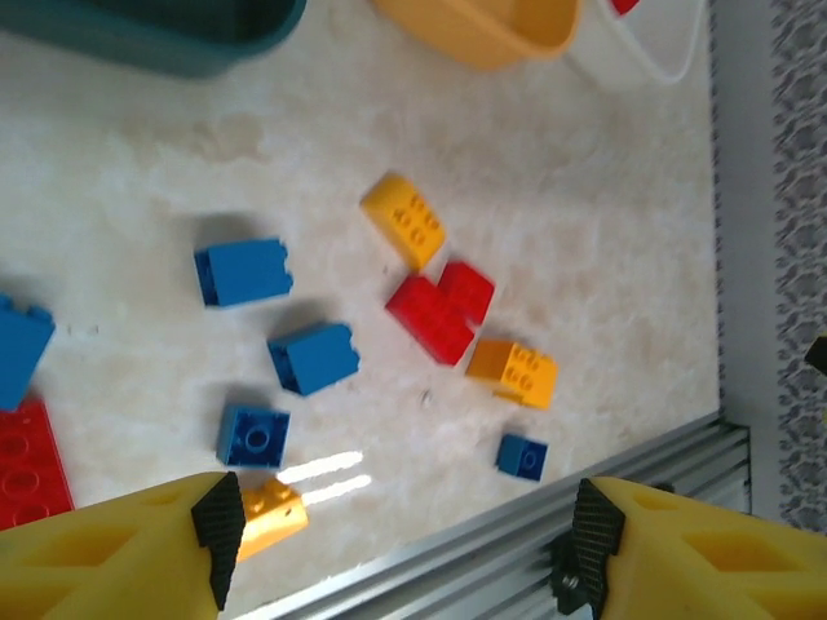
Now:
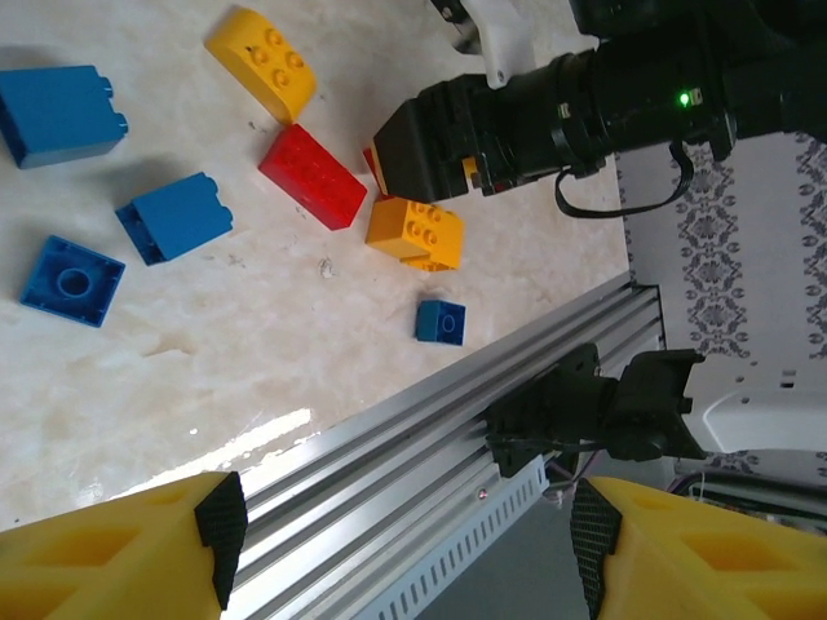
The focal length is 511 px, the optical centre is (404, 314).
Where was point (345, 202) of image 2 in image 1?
[454, 345]
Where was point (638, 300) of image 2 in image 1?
[726, 440]
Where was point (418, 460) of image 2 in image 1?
[479, 584]
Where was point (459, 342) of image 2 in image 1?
[537, 478]
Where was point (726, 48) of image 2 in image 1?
moved
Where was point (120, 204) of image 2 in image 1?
[272, 337]
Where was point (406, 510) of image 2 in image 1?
out of view
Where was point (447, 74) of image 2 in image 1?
[562, 223]
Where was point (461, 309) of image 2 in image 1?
[544, 447]
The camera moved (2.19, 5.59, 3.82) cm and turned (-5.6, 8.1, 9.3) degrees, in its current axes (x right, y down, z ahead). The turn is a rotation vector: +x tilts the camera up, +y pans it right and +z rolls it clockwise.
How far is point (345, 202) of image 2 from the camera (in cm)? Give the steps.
In image 1: (454, 345)
Lens distortion: small
Without the rotation = (454, 345) rotated by (5.6, -8.1, -9.3) degrees = (382, 293)
Parallax in y = 293 - 202 = 91 px
Pixels from centre = 293 - 314 = -21 px
Depth = (focal length * move down - pixels from centre * move ahead) / parallax = (511 * 5.59 - (-21) * 3.82) / 91 = (2856.49 - (-80.22)) / 91 = 2936.71 / 91 = 32.3 cm
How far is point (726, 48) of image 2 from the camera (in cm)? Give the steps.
In image 1: it moved, so can't triangulate
Depth by eye: about 20.9 cm
